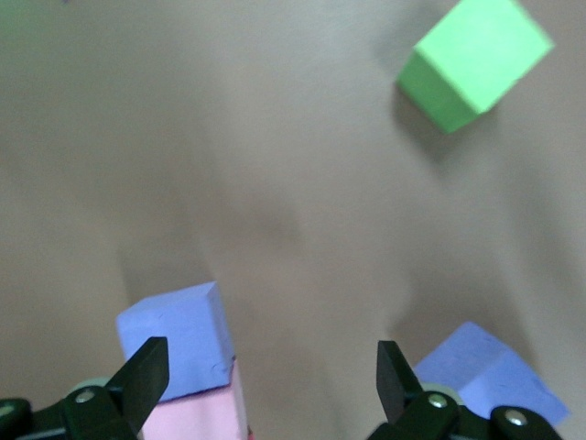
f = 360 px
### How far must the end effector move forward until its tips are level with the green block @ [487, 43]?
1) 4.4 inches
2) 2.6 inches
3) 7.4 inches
2

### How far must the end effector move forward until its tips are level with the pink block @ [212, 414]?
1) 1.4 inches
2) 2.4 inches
2

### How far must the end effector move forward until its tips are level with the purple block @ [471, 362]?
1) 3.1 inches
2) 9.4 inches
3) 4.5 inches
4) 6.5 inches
1

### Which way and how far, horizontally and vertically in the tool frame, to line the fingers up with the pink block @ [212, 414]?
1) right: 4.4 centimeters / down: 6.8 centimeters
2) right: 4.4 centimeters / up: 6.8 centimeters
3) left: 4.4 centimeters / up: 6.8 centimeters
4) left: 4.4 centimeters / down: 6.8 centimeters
4

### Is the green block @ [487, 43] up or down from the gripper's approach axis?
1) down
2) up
2

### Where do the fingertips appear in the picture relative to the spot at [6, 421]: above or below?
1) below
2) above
2

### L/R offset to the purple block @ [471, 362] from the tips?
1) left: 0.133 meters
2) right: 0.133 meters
2

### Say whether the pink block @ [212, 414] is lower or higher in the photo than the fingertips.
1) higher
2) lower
2

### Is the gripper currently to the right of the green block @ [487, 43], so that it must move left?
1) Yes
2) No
2

